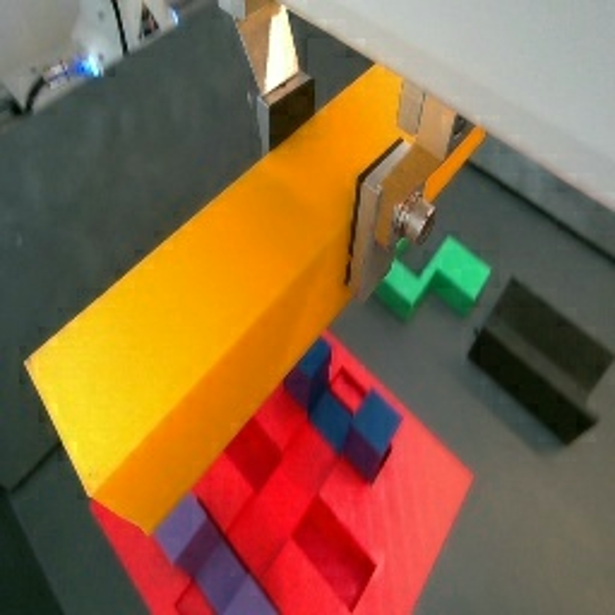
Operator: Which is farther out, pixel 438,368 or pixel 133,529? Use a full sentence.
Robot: Between pixel 438,368 and pixel 133,529, the more distant from the lens is pixel 438,368.
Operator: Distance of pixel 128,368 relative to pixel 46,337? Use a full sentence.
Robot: Between pixel 46,337 and pixel 128,368, the distance is 0.326 metres.
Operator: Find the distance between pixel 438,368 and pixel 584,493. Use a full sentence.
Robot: The actual distance between pixel 438,368 and pixel 584,493 is close to 0.163 metres.
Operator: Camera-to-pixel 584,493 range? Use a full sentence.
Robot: The photo places pixel 584,493 at a depth of 0.371 metres.
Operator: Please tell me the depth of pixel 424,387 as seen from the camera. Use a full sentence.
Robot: As far as I can tell, pixel 424,387 is 0.418 metres from the camera.
